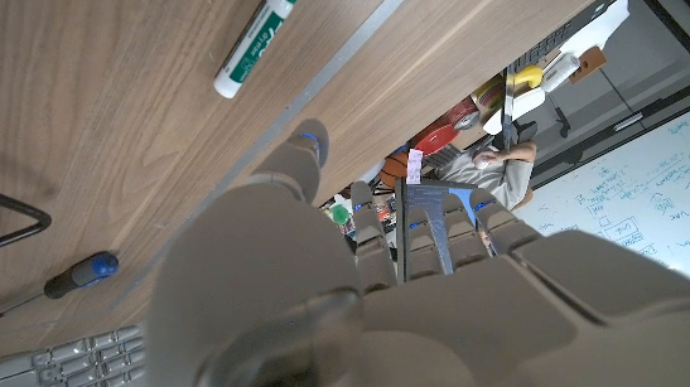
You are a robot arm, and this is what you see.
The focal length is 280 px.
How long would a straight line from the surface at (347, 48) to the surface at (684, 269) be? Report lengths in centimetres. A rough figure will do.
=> 198 centimetres
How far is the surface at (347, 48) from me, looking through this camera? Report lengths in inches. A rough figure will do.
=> 11 inches
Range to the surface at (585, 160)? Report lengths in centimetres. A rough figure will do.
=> 157 centimetres
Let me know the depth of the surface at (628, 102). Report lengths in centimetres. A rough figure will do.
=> 164 centimetres
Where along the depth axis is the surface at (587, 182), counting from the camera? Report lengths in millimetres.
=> 1513 millimetres
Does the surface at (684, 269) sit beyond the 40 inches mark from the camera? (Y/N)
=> Y
